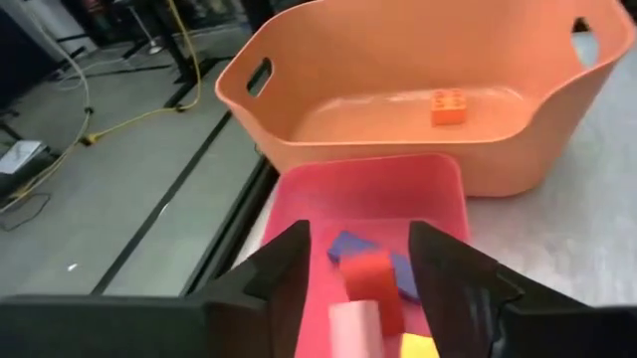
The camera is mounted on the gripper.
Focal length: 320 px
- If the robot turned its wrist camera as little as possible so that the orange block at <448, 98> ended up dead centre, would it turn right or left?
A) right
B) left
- A)
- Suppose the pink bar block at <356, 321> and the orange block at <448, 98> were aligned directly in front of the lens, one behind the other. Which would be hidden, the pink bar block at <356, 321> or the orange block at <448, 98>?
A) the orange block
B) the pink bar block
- A)
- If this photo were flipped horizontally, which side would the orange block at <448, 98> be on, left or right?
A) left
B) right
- A)
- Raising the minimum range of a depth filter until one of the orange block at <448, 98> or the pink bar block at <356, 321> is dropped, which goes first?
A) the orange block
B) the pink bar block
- B)
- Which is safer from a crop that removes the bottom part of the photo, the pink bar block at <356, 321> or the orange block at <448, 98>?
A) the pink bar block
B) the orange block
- B)
